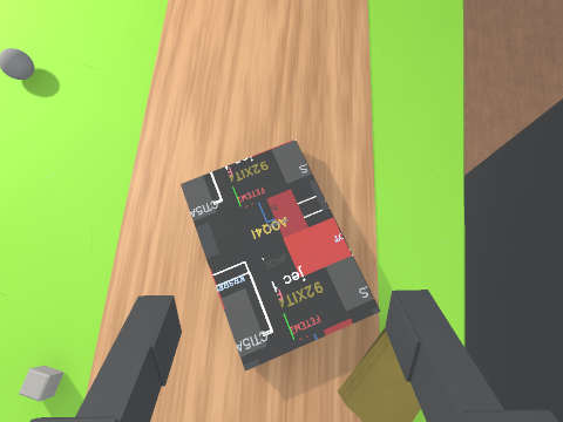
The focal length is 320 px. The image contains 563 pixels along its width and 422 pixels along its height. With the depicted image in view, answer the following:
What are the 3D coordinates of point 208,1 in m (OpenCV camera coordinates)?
(-0.090, -0.256, 0.392)

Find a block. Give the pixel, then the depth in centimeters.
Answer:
(380,387), 22.5 centimeters

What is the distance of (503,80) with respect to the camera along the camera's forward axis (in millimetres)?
1460

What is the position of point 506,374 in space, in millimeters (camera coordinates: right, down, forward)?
(490, 358, 721)

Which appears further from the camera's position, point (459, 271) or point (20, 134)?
point (20, 134)

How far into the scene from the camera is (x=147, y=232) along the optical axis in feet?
1.00

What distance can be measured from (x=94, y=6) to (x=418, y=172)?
0.43 metres

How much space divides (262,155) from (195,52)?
0.544 feet

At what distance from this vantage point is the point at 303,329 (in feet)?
0.85

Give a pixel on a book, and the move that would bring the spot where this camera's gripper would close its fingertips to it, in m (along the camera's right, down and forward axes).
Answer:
(276, 253), offset (-0.005, -0.005, 0.145)

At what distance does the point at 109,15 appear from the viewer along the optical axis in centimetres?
39.0

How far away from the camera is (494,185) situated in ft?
2.87

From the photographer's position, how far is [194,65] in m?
0.36

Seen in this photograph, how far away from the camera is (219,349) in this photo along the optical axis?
272mm

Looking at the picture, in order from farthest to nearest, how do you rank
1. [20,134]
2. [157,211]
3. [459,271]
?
[20,134] → [157,211] → [459,271]

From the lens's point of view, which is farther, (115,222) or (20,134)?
(20,134)

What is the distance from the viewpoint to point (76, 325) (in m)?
0.28

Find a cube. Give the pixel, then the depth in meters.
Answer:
(41, 382), 0.250 meters

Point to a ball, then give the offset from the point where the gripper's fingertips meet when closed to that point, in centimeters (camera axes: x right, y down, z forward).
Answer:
(15, 63), offset (-28.8, -20.1, 20.6)

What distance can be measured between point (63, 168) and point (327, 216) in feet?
0.90

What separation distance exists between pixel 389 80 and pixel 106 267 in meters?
0.35
